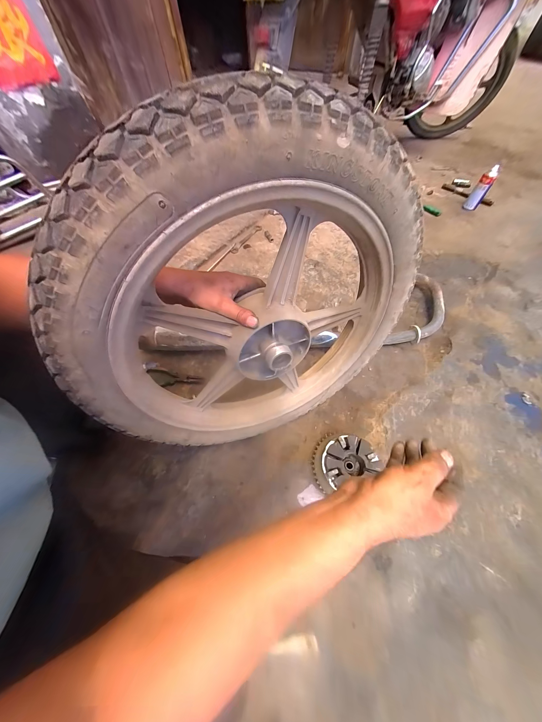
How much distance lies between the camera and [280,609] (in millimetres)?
190

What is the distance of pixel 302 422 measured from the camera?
2.151 ft

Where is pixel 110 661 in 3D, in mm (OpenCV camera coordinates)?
(-119, 223, 170)

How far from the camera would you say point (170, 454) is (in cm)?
61.7

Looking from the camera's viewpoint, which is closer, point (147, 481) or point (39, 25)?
point (147, 481)

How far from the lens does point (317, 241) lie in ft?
3.581

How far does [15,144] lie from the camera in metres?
1.039

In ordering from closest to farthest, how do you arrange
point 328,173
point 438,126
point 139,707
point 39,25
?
point 139,707, point 328,173, point 39,25, point 438,126

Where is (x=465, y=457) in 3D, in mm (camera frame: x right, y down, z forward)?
(524, 260, 615)

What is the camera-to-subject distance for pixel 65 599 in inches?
9.54

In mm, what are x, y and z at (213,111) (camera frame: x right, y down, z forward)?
(-45, -196, 179)

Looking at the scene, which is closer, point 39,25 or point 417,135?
point 39,25

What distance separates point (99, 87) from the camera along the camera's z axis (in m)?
1.224

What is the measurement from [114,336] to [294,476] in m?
0.517

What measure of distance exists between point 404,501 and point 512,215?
74.11 inches

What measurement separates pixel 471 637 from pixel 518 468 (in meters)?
0.398

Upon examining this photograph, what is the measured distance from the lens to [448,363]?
756 millimetres

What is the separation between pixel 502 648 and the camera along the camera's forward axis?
448 mm

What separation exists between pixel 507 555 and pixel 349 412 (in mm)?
444

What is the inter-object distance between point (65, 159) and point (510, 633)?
2.258 meters

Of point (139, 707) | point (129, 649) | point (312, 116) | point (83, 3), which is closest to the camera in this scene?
point (139, 707)

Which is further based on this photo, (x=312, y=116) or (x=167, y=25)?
(x=167, y=25)

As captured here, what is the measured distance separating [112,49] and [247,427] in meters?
2.122
